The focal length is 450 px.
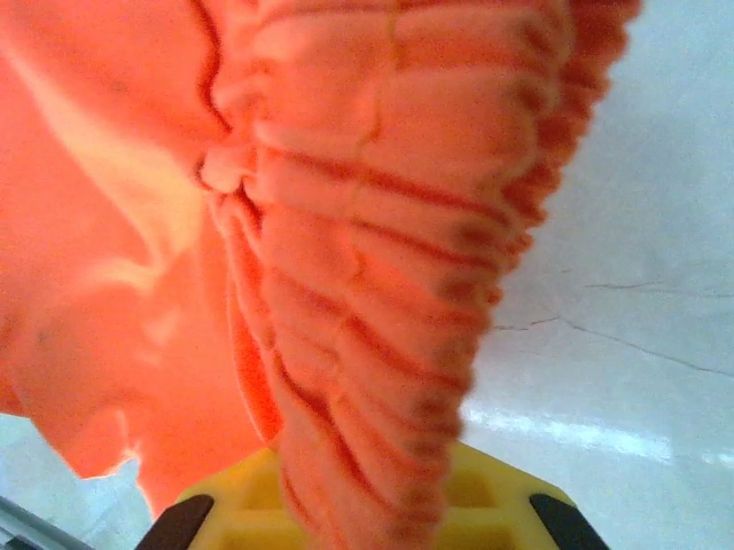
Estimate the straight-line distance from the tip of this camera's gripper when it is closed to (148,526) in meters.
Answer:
0.35

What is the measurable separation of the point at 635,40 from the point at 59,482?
53.1 cm

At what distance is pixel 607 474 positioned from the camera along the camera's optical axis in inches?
6.53

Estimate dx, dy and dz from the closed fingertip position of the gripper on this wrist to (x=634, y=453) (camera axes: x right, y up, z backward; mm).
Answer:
(96, -28, -67)

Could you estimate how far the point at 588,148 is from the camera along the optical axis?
0.15m

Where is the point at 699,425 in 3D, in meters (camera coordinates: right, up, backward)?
(0.111, -0.049, -0.147)

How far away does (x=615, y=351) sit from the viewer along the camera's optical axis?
0.15 metres

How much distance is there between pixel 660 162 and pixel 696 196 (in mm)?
15

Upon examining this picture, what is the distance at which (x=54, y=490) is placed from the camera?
0.43 meters

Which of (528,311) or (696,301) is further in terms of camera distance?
(528,311)

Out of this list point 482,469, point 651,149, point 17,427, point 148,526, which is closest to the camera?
point 482,469

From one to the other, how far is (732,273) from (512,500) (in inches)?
4.77

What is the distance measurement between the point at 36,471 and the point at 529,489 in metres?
0.54

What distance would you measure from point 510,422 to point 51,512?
485 mm

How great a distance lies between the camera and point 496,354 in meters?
0.18

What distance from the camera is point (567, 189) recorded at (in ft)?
0.50

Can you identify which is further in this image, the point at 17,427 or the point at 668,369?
the point at 17,427

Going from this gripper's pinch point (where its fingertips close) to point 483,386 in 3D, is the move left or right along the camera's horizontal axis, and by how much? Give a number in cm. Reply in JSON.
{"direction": "right", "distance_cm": 4.8}

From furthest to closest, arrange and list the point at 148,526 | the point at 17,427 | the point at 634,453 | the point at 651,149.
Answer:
the point at 17,427
the point at 148,526
the point at 634,453
the point at 651,149

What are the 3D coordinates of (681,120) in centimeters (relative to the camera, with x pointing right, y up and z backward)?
(9.5, 4.6, -13.2)

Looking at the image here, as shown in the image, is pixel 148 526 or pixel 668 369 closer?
pixel 668 369

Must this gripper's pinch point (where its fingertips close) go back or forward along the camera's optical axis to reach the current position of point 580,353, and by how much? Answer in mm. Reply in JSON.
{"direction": "forward", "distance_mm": 68}

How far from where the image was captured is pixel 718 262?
0.444 feet

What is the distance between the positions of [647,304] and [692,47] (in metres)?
0.08

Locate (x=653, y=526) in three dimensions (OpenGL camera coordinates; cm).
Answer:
(10.6, -9.1, -16.2)

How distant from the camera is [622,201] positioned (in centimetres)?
14.4

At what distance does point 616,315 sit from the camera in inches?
6.01
